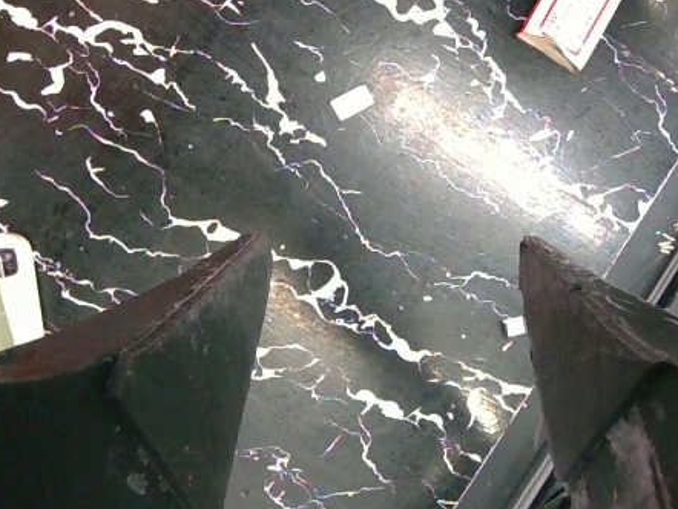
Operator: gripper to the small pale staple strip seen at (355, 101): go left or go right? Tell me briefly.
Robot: Looks like left.
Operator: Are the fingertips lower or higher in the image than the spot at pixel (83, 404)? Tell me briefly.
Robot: The fingertips are higher in the image.
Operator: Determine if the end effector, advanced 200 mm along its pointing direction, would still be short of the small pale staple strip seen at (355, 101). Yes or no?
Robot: no
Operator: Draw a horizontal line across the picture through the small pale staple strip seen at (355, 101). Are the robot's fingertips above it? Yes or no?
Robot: No.
